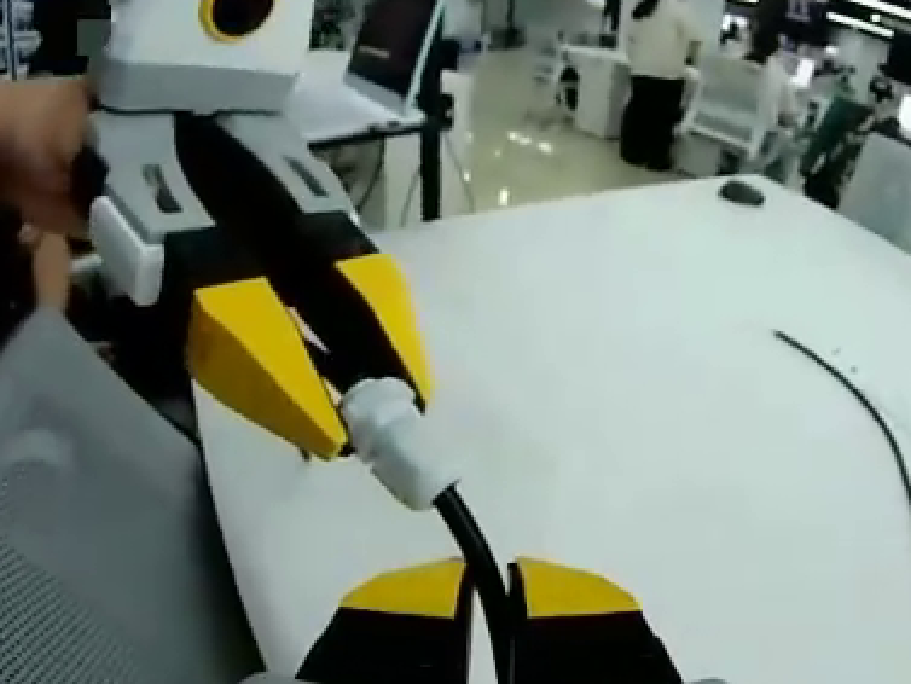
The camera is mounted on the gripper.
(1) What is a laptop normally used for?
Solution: Computing tasks, such as typing and browsing
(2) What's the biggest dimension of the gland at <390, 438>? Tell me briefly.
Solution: around 1.2 inches
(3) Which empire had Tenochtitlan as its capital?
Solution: The Aztec Empire
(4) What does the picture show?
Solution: Two black and yellow grippers hold a white fitting and a black cable over a white table, with people and desks in the background.
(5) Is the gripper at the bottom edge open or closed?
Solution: Closed around the cable
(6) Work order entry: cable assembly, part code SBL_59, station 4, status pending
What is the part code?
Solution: The part code is SBL_59.
